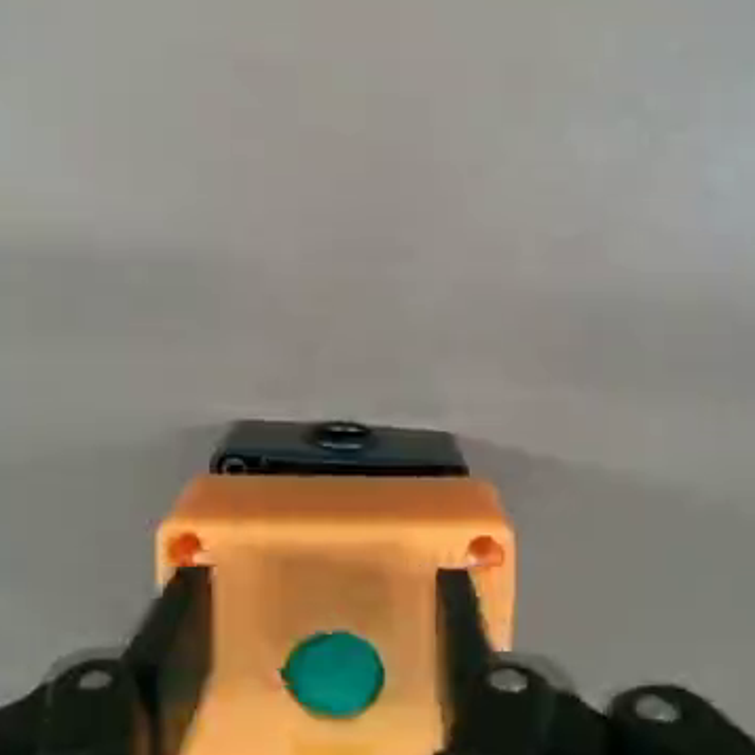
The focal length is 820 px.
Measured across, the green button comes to 0.8 in.
